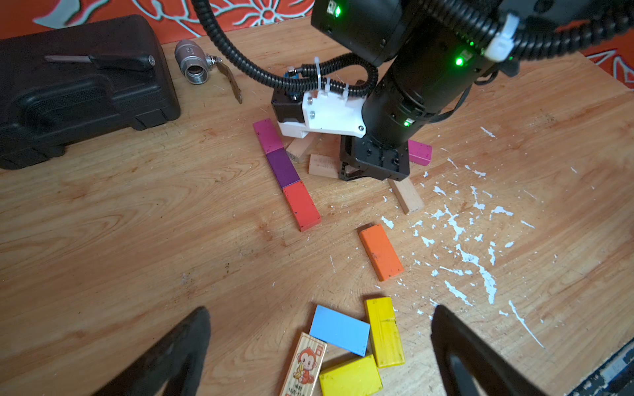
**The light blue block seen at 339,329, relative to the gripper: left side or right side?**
Right.

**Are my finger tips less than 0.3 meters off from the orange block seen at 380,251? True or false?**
True.

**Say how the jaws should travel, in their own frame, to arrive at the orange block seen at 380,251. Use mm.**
Right by 74 millimeters, down by 97 millimeters, forward by 149 millimeters.

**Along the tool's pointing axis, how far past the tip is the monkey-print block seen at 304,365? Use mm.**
61 millimeters.

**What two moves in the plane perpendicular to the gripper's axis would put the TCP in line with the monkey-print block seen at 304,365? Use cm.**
Left by 1.7 centimeters, down by 15.6 centimeters.

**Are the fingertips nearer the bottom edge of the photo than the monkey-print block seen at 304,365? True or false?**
False.

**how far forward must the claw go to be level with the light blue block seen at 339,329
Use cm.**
8.5 centimeters.

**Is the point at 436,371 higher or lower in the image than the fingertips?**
Lower.

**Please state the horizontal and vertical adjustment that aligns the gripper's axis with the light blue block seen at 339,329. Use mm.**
Right by 20 millimeters, down by 140 millimeters.

